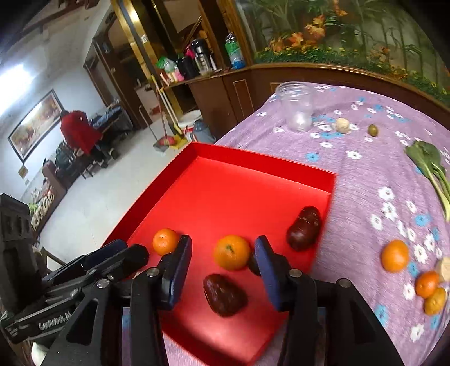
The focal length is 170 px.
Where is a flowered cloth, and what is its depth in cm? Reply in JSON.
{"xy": [369, 174], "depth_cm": 18.6}
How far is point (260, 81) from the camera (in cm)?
113.5
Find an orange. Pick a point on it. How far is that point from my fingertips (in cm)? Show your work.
Where the fingertips would meet: at (224, 241), depth ≈ 12.9 cm
Orange: at (232, 250), depth ≈ 15.4 cm
Forward = object depth - fingertip depth = 15.4 - 12.9 = 2.5 cm
Right of the fingertips ≈ 0.8 cm
Down from the fingertips ≈ 1.6 cm
Total distance = sqrt(forward^2 + right^2 + down^2) = sqrt(2.5^2 + 0.8^2 + 1.6^2) = 3.1 cm
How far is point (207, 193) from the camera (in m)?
0.246
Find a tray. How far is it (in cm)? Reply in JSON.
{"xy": [213, 192], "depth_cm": 24.5}
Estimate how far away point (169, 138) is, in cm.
210.5
